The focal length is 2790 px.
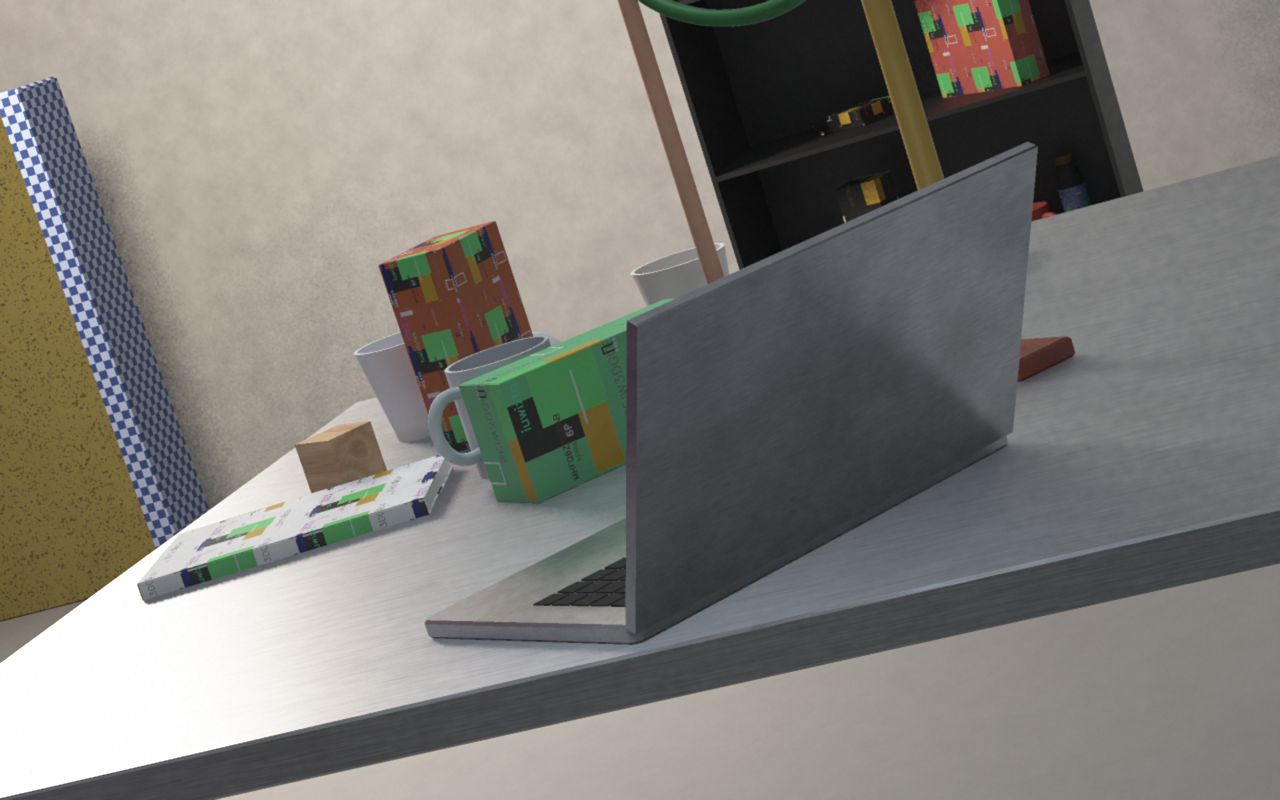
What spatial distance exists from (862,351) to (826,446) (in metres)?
0.058

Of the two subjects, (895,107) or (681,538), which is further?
(895,107)

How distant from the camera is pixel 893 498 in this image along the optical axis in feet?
5.433

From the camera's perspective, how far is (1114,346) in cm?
190.0

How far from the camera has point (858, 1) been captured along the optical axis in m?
4.453

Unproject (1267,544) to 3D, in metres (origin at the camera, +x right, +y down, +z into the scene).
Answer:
(0.319, 0.073, 1.418)

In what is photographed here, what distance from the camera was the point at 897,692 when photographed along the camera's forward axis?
3363 mm

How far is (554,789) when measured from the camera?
11.203ft

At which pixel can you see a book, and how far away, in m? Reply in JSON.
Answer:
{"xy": [297, 526], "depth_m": 2.121}

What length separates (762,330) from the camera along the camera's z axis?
150.7 cm

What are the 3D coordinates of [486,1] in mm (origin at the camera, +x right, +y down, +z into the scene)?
(-312, -810, 5674)

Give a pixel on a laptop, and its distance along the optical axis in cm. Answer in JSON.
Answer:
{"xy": [793, 410], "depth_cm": 155.4}

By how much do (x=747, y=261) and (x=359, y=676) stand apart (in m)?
2.711

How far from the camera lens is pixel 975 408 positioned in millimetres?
1679

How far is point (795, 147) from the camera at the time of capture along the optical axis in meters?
4.327

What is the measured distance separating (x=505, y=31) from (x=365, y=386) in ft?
2.710

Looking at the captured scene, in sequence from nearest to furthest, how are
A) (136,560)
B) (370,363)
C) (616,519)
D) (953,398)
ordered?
(953,398), (616,519), (370,363), (136,560)

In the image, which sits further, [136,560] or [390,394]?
[136,560]

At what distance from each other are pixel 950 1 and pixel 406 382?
2056 mm
